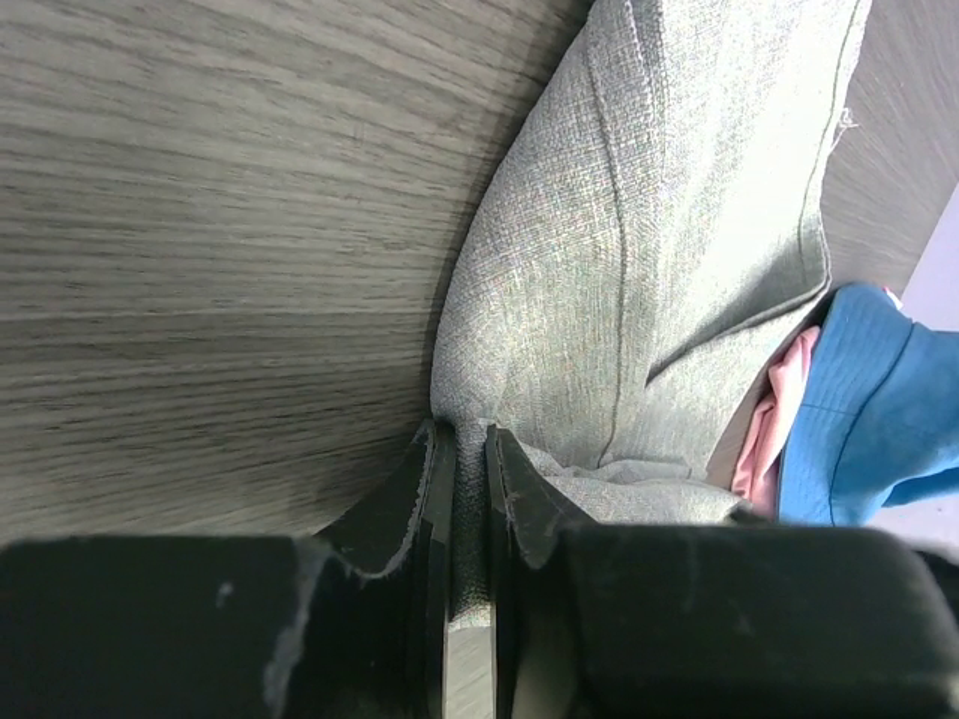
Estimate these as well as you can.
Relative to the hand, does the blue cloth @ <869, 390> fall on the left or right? right
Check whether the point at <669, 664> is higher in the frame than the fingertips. no
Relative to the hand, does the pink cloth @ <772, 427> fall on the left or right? right
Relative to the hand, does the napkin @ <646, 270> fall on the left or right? right
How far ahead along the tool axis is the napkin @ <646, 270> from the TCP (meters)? 0.049 m
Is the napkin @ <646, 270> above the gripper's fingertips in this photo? yes
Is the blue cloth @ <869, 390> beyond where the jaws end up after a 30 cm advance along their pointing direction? no
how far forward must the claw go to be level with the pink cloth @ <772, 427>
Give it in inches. 5.0 in
